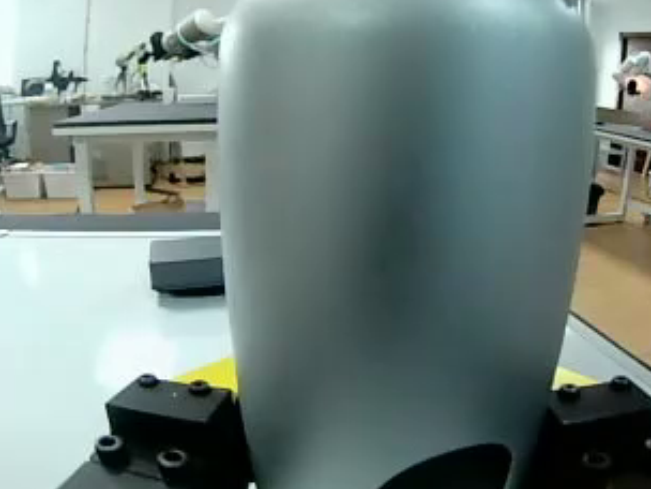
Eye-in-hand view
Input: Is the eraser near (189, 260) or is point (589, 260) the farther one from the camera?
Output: point (589, 260)
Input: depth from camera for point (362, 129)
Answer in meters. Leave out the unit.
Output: 0.054
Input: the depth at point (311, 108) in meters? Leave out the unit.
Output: 0.056
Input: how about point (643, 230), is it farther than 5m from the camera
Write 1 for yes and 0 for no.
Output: 0
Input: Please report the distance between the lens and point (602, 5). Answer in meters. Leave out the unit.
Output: 4.201
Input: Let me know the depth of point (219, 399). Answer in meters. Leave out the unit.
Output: 0.085
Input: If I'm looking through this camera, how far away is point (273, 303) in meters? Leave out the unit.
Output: 0.067
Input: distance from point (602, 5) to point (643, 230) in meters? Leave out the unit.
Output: 3.253
